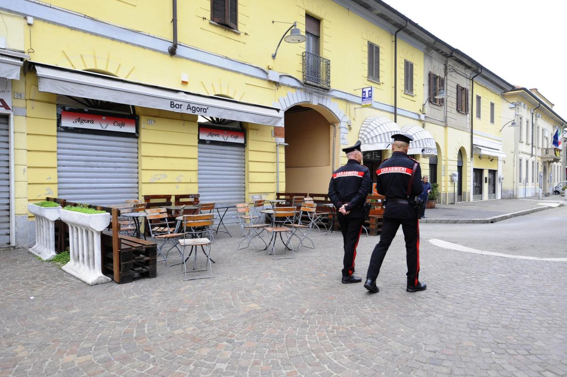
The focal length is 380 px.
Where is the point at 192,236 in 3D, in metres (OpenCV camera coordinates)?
(-2.04, 1.07, 8.46)

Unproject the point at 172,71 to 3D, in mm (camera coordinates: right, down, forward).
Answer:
(-2903, -3064, 9898)

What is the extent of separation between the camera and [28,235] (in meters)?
7.61

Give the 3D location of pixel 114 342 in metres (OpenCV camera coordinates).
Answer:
(-1.57, 1.43, 3.49)

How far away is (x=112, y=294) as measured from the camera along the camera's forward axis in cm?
484

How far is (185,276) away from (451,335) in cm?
373

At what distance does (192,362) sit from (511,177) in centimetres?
3525

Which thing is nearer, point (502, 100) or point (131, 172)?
point (131, 172)

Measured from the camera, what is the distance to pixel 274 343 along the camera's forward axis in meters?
3.45

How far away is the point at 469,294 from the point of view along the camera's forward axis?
4.76 meters

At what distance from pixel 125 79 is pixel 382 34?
41.0ft

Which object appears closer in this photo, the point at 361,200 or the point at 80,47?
the point at 361,200

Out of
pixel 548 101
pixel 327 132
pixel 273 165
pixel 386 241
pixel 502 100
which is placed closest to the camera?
pixel 386 241

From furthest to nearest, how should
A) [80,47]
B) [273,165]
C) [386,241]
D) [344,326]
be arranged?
[273,165]
[80,47]
[386,241]
[344,326]

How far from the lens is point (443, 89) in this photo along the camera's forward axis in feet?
70.8

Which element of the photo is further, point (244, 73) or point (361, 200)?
point (244, 73)

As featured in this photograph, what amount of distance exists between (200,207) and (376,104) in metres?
11.4

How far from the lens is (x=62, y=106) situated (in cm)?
824

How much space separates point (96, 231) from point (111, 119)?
4.66 metres

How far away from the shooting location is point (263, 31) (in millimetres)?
12195

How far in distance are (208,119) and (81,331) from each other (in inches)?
323

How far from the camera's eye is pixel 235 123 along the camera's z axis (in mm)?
11859

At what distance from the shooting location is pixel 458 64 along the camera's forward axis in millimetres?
23125
